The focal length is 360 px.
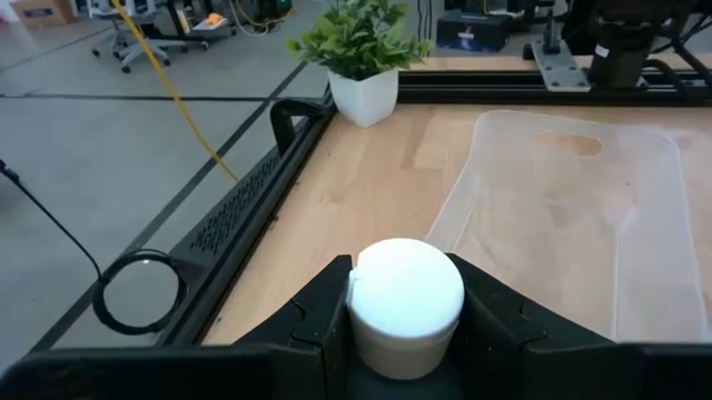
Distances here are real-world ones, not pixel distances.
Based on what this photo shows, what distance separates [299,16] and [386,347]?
15.751ft

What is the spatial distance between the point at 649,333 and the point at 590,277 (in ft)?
0.164

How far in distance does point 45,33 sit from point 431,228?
6423mm

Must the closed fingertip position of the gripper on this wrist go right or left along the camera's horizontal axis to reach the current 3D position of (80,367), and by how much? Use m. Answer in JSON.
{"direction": "left", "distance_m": 0.038}

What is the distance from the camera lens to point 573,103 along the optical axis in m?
0.461

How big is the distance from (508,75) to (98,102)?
3.466 meters

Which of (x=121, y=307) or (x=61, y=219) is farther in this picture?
(x=61, y=219)

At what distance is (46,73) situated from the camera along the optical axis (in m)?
3.656

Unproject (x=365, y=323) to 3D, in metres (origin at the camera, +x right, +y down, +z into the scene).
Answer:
(0.001, 0.027, 0.080)

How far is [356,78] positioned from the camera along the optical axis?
429 millimetres

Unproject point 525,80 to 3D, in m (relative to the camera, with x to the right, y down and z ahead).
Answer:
(0.234, -0.173, 0.502)

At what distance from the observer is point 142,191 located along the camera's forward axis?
1.934m

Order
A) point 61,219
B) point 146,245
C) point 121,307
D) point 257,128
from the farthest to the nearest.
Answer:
point 257,128 → point 61,219 → point 146,245 → point 121,307

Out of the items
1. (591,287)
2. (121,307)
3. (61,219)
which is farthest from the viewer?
(61,219)

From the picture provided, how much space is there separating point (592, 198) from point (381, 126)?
0.255 metres

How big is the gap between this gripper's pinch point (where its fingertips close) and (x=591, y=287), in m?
0.228

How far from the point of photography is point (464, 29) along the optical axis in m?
2.938

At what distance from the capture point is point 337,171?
16.08 inches

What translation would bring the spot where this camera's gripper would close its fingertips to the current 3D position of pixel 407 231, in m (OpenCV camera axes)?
(0.034, 0.006, 0.219)

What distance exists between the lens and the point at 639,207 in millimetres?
293

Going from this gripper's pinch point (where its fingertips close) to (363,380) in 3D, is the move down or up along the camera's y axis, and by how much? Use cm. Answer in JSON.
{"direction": "down", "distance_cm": 2.5}

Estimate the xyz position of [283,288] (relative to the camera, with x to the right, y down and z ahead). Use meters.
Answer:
(-0.062, 0.069, 0.295)

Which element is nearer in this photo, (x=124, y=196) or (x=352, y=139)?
(x=352, y=139)

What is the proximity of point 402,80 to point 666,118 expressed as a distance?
0.333 metres

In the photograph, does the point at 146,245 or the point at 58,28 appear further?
the point at 58,28

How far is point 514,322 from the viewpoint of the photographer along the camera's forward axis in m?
0.065

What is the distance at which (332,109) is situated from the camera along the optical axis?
49.9 centimetres
